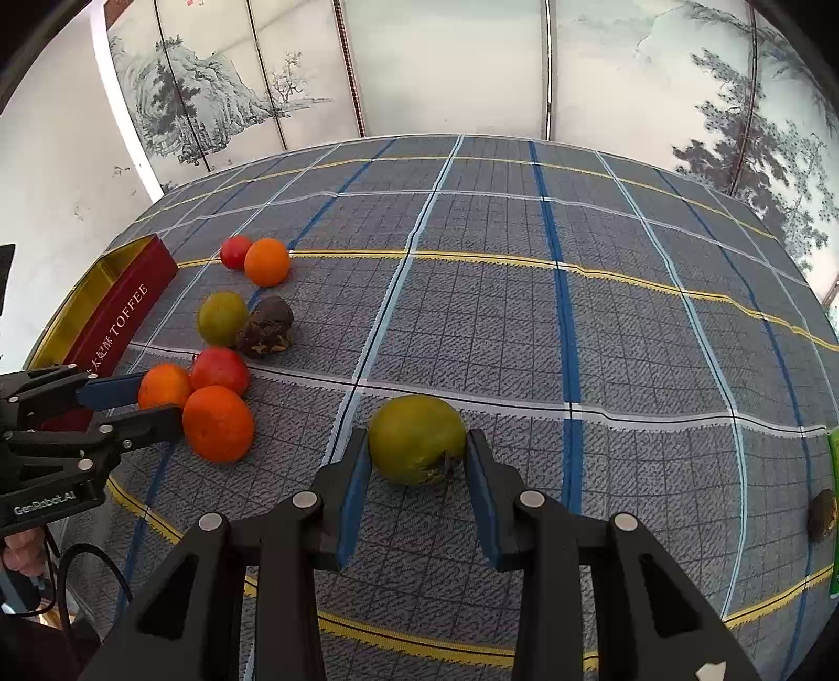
<question>If a finger tracing straight across the picture must touch the green fruit at <412, 431> before the red fruit at <216, 365>, does it start from the right or left?</question>
<answer>Right</answer>
<question>If your gaze crosses the photo side to side and lands on the green fruit at <412, 431> later than the red fruit at <216, 365>, which edge is it heading toward, right or left?</question>
<answer>Right</answer>
